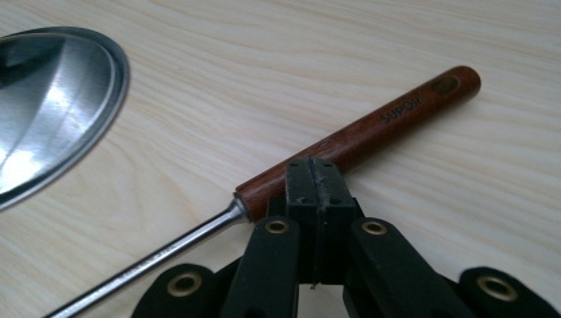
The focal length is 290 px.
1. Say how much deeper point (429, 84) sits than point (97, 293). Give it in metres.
0.026 m
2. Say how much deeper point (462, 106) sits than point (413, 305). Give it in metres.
0.099 m
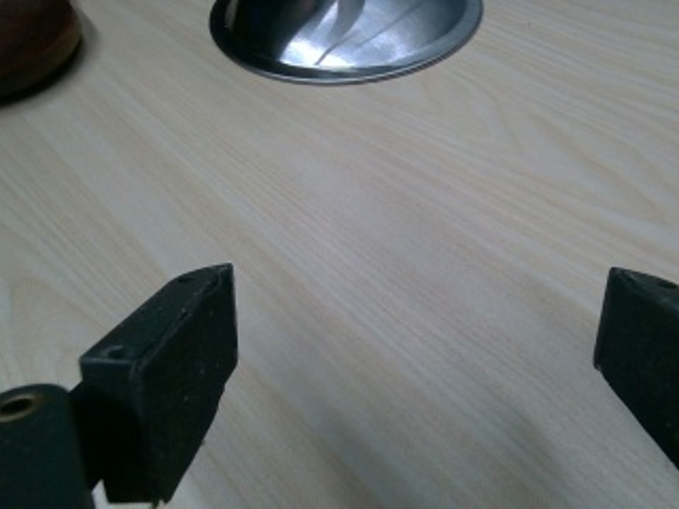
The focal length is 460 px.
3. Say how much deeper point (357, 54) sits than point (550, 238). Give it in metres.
0.066 m
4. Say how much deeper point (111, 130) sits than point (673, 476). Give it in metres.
0.100 m
